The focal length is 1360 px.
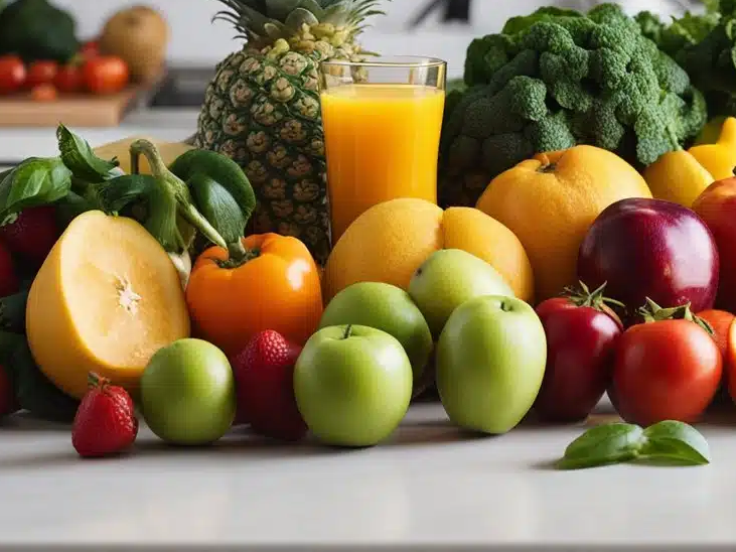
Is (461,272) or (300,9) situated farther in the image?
(300,9)

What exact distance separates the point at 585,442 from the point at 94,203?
1.61ft

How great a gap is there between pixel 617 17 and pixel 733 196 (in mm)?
394

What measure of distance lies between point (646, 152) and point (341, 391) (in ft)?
2.00

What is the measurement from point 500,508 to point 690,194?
2.14 feet

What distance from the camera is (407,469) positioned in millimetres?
1033

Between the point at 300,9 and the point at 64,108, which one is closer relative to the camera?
the point at 300,9

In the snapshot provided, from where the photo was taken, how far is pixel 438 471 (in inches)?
40.4

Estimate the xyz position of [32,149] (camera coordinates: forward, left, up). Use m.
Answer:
(3.23, 0.79, 0.30)

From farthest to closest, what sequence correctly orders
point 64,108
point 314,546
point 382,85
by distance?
point 64,108 > point 382,85 > point 314,546

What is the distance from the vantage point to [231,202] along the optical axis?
128 cm

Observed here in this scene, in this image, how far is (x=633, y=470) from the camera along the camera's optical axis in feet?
3.36

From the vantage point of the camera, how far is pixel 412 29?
13.1 ft

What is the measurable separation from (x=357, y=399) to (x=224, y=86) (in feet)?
2.02

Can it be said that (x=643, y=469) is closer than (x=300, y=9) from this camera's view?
Yes

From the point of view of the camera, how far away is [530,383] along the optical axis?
1089mm

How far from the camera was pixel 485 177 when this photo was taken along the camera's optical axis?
157cm

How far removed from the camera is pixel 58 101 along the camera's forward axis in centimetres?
337

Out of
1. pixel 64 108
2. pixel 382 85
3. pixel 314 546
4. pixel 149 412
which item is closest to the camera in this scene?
pixel 314 546

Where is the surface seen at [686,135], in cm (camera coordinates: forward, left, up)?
(170, -40, 18)

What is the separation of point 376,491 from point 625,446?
20 cm

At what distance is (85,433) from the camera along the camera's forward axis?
1056 mm

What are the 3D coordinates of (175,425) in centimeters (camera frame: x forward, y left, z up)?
(108, 15, -12)
